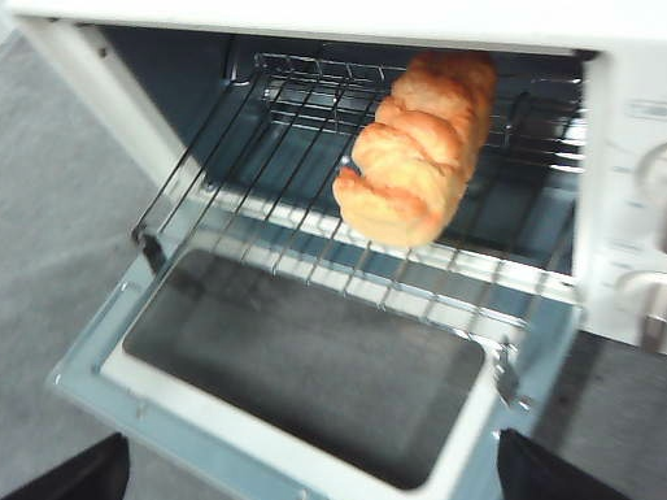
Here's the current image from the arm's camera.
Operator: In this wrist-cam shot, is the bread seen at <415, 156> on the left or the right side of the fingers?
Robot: right
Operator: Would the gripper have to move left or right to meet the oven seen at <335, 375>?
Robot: right
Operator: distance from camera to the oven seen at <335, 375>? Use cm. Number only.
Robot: 37
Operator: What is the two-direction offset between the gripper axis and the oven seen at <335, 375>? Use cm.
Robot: right: 1, down: 10
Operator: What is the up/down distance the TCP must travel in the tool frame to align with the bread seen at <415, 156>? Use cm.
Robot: up: 4
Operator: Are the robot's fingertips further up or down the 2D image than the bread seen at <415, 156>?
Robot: down
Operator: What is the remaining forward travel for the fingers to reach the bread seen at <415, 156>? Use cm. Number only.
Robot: 18
